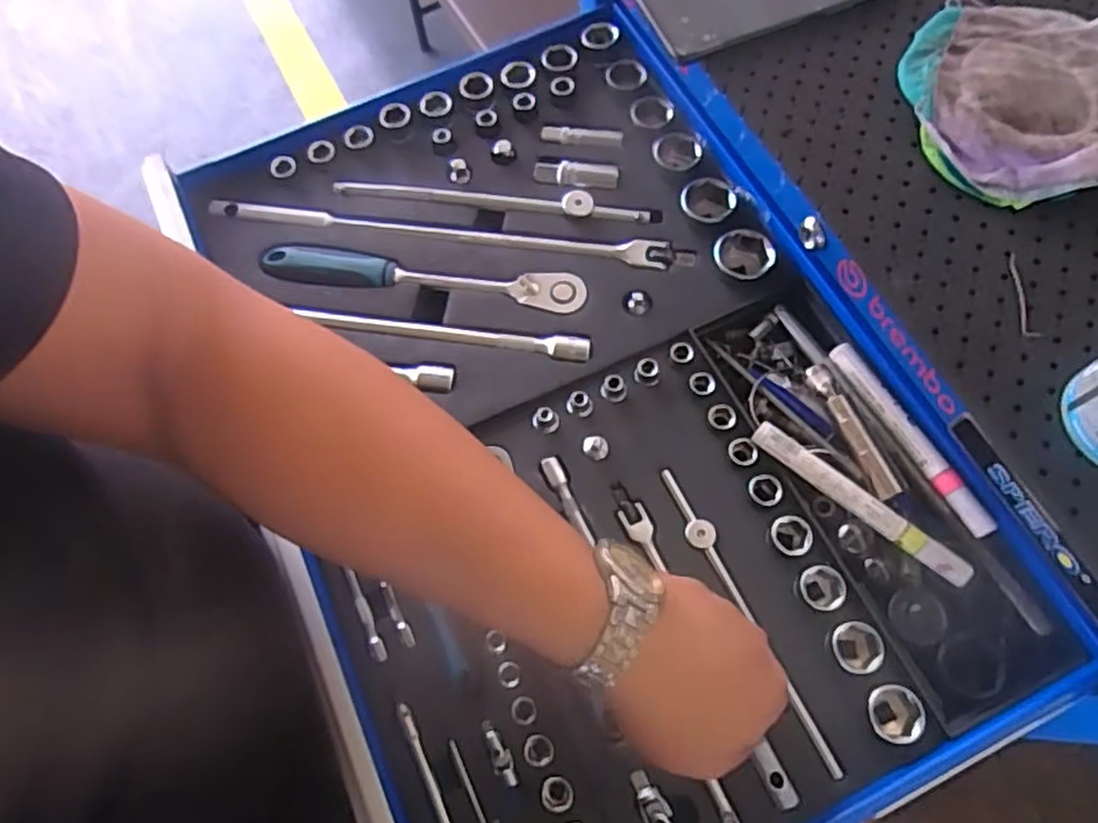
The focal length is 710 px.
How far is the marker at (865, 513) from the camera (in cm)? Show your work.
Edge pixels: (756, 429), (970, 581)
True span across the line of sight: about 15.8 cm
Apparent span = sqrt((970 - 756)^2 + (581 - 429)^2) = 262 px
Depth = focal length * true span / apparent span = 710 * 15.8 / 262 = 42.8 cm
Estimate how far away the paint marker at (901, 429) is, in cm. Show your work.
Edge pixels: (835, 346), (990, 535)
True span across the line of sight: about 15.2 cm
Apparent span = sqrt((990 - 835)^2 + (535 - 346)^2) = 244 px
Depth = focal length * true span / apparent span = 710 * 15.2 / 244 = 44.2 cm
